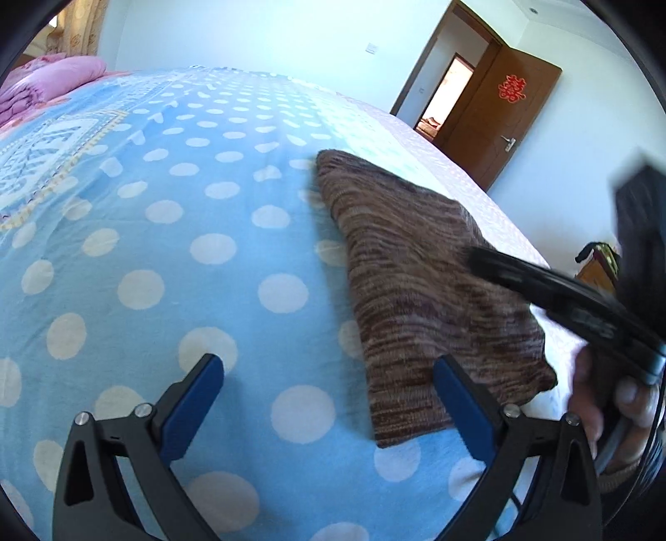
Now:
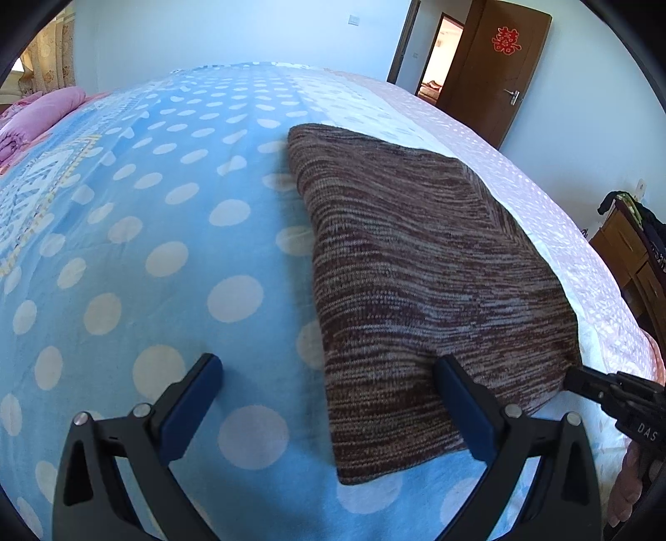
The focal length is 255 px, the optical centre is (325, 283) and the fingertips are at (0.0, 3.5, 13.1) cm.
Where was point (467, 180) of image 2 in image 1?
[464, 220]
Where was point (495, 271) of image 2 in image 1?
[481, 294]
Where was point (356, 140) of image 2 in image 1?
[377, 173]
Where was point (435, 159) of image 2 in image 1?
[439, 199]
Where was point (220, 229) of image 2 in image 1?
[264, 230]
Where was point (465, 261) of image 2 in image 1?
[457, 284]
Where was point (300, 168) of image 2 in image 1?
[335, 195]
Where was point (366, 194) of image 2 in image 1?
[389, 223]
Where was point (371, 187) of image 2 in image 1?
[392, 218]
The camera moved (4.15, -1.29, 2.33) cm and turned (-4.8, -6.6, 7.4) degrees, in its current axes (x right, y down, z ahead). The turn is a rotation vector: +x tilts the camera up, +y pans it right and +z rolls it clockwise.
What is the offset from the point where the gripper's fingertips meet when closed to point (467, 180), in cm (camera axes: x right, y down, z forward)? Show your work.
In image 1: (464, 220)
Lens distortion: noticeable, but triangulation still works here
With the camera's turn undone = (464, 220) rotated by (4.8, 6.6, -7.4) degrees = (498, 170)
Disparity in x = 498 − 467 = 31 px
Pixels from centre = 498 − 325 = 173 px
Depth = (focal length × move right − pixels from centre × move ahead) / disparity = (255 × 4.15 − 173 × 2.33) / 31 = (1058.25 − 403.09) / 31 = 655.16 / 31 = 21.1 cm
Right of the camera ≈ 14.2 cm
Down from the camera ≈ -10.3 cm
From the fingertips = (right, down, depth) − fingertips = (14.2, -10.3, 21.1) − (0.0, 3.5, 13.1) = (14.2, -13.8, 8.0) cm
Between the fingers? no
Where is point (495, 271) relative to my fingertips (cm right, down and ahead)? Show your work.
In image 1: (481, 294)
Lens distortion: too large to triangulate
Depth ≈ 14.3 cm
Right of the camera ≈ 11.4 cm
Down from the camera ≈ -0.8 cm
From the fingertips = (right, down, depth) − fingertips = (11.4, -0.8, 14.3) − (0.0, 3.5, 13.1) = (11.4, -4.3, 1.2) cm
Between the fingers? no
